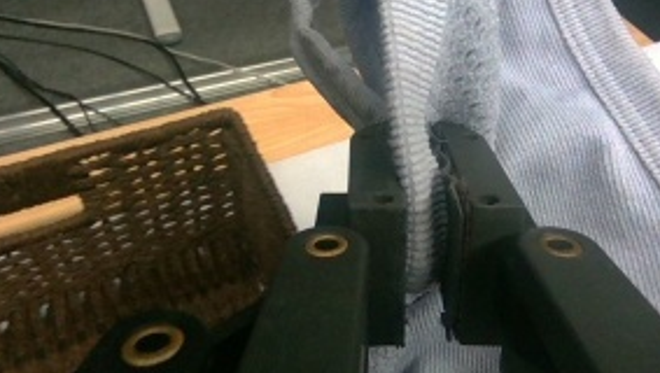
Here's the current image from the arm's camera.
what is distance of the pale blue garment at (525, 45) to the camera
Approximately 6.1 in.
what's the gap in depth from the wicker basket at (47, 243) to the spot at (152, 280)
Approximately 1.8 in.
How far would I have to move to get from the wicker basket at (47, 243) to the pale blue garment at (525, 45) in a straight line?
Approximately 10.5 in.
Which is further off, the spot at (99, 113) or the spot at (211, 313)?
The spot at (99, 113).
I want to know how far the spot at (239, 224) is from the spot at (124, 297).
Approximately 3.2 in.
